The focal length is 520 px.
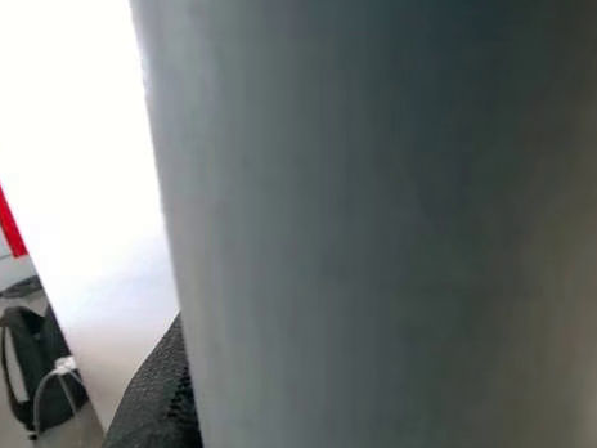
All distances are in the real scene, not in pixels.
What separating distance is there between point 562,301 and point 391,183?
2.2 centimetres

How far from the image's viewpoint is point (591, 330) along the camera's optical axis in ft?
0.179

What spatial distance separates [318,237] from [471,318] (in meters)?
0.018

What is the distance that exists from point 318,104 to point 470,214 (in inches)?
0.69

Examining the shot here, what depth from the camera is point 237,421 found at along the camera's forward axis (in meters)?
0.063

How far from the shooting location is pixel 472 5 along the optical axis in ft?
0.150

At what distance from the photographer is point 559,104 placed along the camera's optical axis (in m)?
0.047

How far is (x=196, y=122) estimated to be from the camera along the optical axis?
0.053 m

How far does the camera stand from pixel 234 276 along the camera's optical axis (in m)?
0.057

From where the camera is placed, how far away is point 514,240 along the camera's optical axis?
0.050 m

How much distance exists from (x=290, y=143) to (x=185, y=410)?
0.126 ft

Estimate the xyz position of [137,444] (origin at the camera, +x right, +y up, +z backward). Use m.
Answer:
(-0.019, -0.027, -0.064)

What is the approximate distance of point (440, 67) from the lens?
0.153 ft

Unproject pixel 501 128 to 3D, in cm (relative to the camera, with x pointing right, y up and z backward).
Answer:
(1.8, 0.9, -4.7)

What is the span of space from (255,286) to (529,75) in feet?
0.111

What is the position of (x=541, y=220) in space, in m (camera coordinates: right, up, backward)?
(0.023, 0.000, -0.050)

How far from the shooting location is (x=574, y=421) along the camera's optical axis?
0.192 ft

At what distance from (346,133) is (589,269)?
0.028 m
